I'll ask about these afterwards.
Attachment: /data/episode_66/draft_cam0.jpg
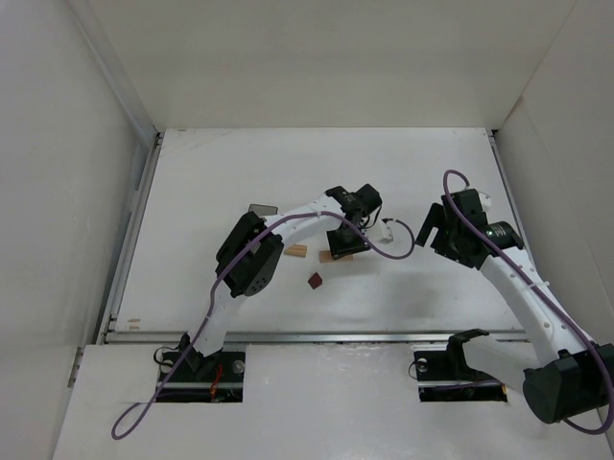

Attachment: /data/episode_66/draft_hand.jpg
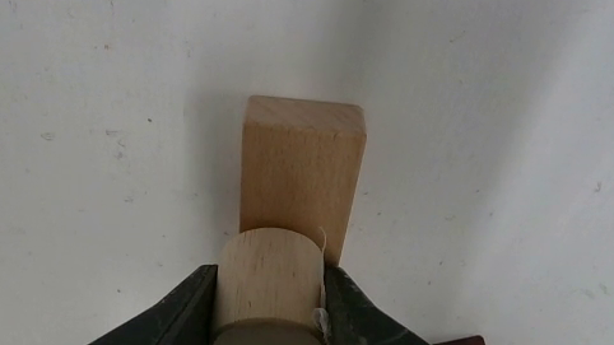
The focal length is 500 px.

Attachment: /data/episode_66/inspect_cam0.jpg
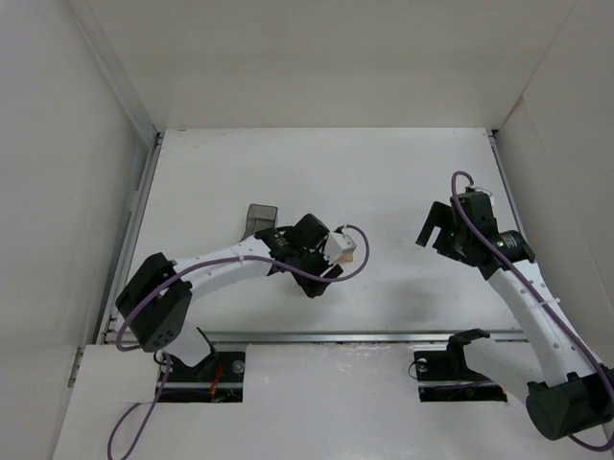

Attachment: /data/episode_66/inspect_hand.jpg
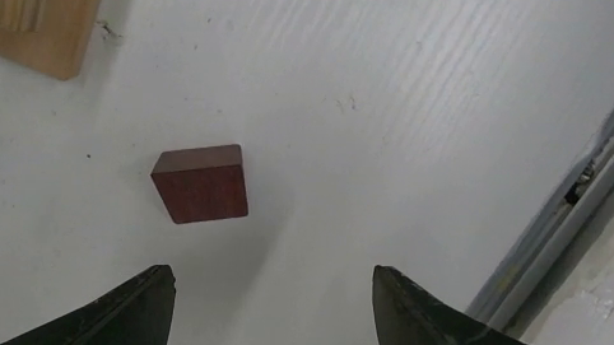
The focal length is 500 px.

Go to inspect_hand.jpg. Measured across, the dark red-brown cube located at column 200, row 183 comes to 3 centimetres.
